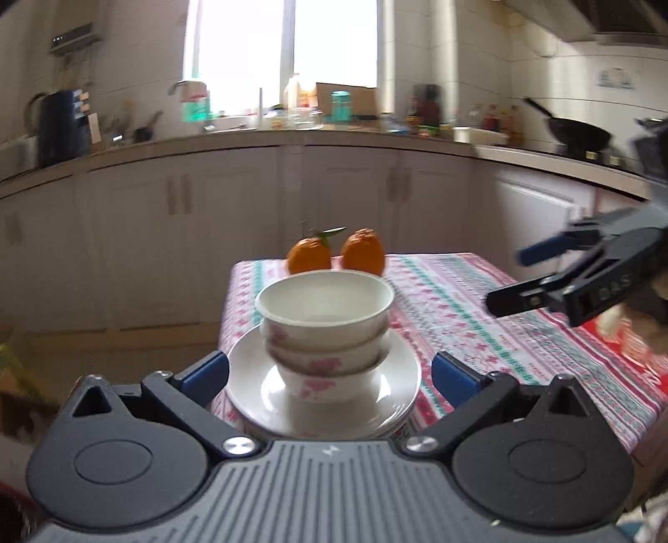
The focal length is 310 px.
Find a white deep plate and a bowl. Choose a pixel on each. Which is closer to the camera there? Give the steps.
White deep plate: pixel (256, 387), depth ≈ 27.0 cm
Bowl: pixel (314, 362), depth ≈ 21.7 cm
Comparison: 21.7 < 27.0
Closer: bowl
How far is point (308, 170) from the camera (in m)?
1.070
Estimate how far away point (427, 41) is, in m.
1.355
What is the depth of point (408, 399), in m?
0.242
